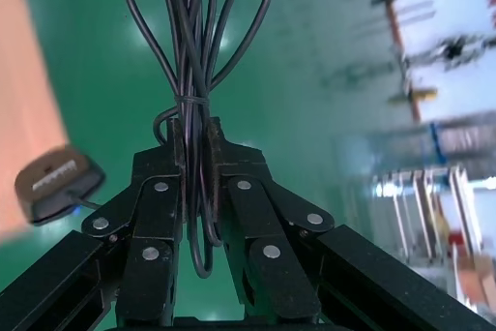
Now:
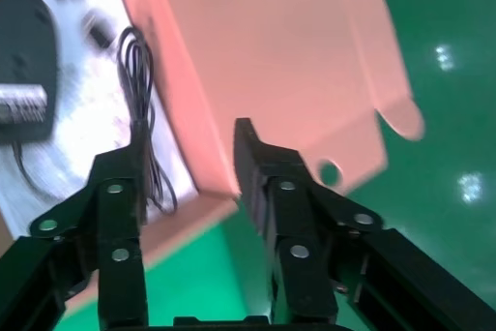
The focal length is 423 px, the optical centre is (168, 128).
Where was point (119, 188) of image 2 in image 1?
on the gripper
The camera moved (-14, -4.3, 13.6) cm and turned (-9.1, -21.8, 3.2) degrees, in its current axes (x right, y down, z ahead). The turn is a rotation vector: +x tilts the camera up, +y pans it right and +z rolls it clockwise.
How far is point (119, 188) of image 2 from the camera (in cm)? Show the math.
In image 1: it moves with the camera, so can't triangulate
Depth by eye ≈ 12.7 cm
